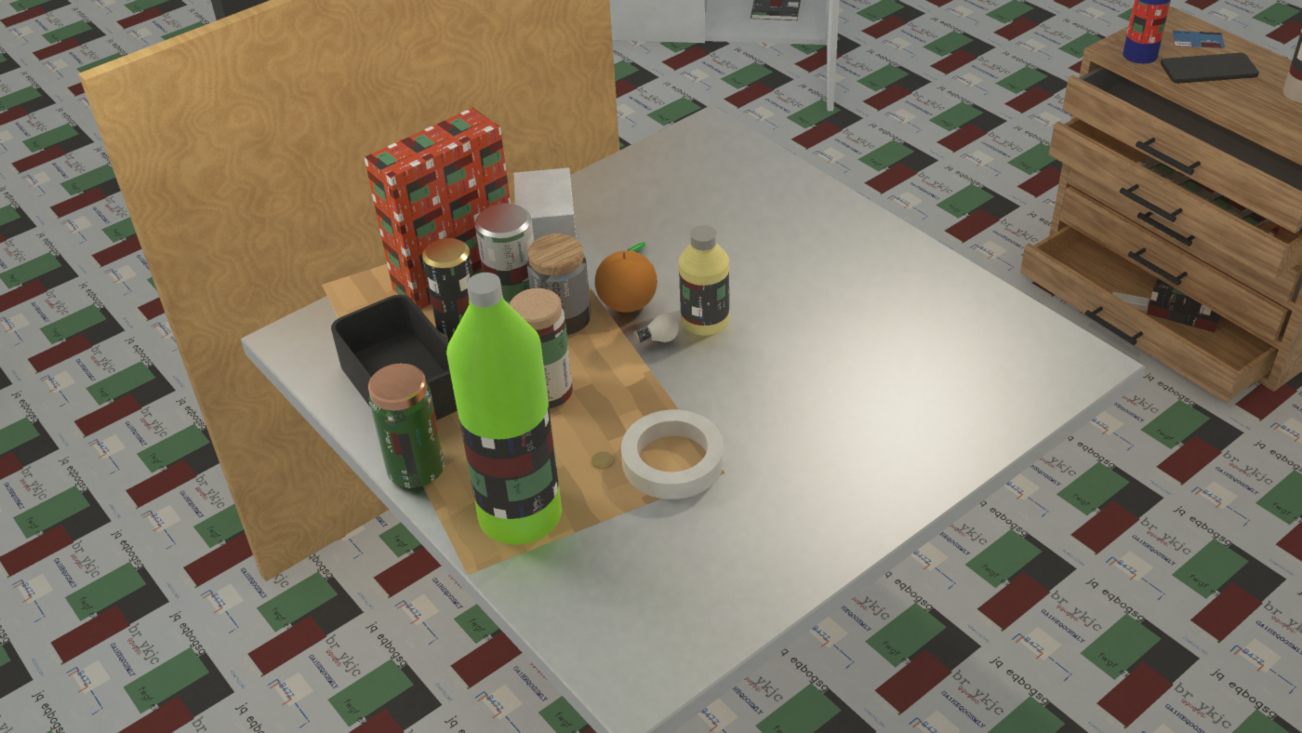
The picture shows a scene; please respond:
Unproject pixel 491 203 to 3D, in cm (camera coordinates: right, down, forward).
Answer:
(-19.3, -19.8, 171.3)

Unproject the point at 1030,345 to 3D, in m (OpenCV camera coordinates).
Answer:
(0.440, -0.024, 1.636)

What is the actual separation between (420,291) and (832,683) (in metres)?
0.895

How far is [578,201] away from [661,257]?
0.544 feet

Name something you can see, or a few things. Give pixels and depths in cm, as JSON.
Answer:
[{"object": "bottle", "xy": [704, 284], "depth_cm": 161.9}, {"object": "can", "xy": [447, 282], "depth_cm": 159.2}]

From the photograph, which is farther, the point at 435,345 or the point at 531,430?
the point at 435,345

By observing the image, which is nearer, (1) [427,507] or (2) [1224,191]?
(1) [427,507]

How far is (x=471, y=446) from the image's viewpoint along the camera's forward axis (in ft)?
4.492

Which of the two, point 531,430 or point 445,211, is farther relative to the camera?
point 445,211

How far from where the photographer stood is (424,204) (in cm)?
164.4

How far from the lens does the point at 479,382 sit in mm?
1294

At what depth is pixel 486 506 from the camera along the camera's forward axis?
142.1cm

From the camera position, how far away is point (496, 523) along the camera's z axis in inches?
56.37

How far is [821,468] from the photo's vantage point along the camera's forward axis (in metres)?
1.509

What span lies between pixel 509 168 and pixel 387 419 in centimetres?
83.8

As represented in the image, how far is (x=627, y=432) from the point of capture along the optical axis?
5.008ft

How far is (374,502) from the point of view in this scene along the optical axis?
238.7 centimetres

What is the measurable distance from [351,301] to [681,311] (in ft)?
1.354
